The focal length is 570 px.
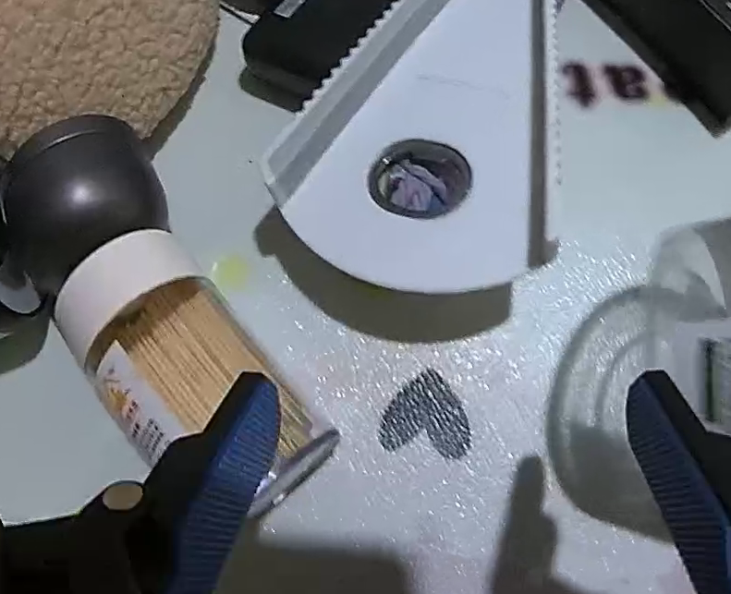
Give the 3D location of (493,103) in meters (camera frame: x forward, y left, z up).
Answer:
(0.168, -0.039, 0.061)

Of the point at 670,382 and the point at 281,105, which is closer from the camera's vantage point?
the point at 670,382

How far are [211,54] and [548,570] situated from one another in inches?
9.33

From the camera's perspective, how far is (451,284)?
0.495ft

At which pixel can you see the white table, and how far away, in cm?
(639, 173), 19.6 cm

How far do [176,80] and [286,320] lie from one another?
99 mm

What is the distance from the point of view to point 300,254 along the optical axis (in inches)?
7.67

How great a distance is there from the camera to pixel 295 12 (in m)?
0.197

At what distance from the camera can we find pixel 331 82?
0.545 ft

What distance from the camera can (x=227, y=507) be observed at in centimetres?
9.3

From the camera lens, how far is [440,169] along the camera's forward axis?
16.7 centimetres

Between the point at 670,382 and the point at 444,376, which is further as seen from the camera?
the point at 444,376

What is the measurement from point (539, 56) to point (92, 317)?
0.159m

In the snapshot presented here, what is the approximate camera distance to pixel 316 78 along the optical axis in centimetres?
19.3

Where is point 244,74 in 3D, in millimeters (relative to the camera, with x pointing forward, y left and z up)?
(219, 53, 90)

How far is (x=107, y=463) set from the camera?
17.7cm

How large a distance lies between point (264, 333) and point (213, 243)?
3.9 cm

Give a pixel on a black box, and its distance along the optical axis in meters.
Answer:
(721,25), 0.167 meters
